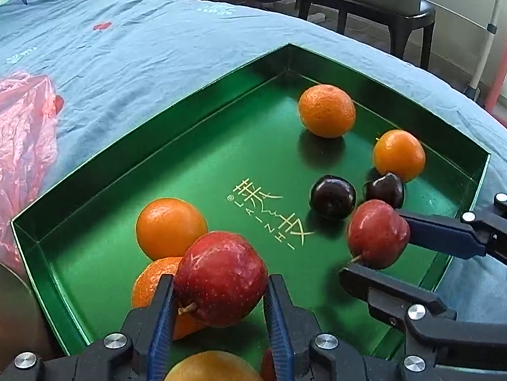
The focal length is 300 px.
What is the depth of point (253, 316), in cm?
15.9
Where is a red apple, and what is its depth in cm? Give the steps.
Location: (221, 278)
Endpoints: (191, 310), (251, 245)
Size in the image = √((251 - 191)² + (310 - 245)²) = 88 px
Real size ≈ 3.2 cm
Distance from the camera = focal length · real size / size in the image = 300 · 3.2 / 88 = 10.9 cm
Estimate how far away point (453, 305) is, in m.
0.140
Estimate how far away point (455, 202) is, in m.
0.181
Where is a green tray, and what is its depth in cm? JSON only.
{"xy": [137, 173], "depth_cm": 23.1}
